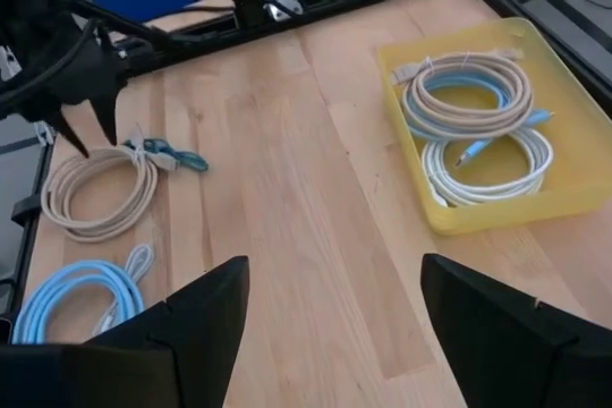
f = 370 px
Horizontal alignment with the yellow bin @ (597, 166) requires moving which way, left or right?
right

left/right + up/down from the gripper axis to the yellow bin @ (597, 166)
right: 298 mm, down: 36 mm

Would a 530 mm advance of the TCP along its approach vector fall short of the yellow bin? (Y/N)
N

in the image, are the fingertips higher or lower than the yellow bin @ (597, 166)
lower

